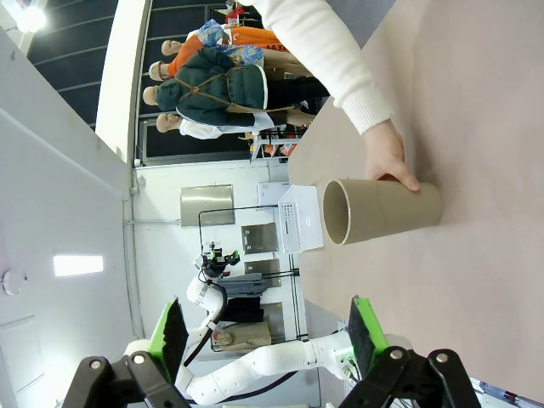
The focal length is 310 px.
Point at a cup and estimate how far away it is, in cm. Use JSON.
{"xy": [382, 211], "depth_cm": 37.3}
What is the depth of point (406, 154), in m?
0.474
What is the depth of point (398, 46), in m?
0.440
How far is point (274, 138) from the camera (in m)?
3.236
